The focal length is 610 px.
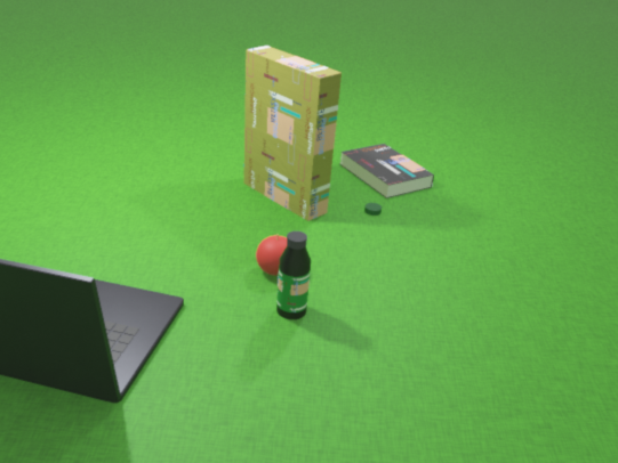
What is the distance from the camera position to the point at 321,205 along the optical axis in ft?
4.015

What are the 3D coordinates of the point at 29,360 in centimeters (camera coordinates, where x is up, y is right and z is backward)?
(-16.6, -36.0, -76.4)

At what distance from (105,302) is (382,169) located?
69.2cm

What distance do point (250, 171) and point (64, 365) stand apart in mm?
649

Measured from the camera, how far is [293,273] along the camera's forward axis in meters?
0.904

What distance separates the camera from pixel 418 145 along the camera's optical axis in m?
1.579

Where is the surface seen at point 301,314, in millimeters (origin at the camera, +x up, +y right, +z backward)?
(-129, -13, -951)

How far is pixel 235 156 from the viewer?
1446 mm

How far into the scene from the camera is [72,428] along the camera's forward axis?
738 millimetres

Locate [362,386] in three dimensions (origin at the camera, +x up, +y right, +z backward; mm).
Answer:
(-214, 74, -841)

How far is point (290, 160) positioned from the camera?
3.910 ft

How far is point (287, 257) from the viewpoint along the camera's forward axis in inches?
35.49

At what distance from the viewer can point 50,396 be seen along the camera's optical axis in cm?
77.9

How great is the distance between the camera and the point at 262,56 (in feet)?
3.792
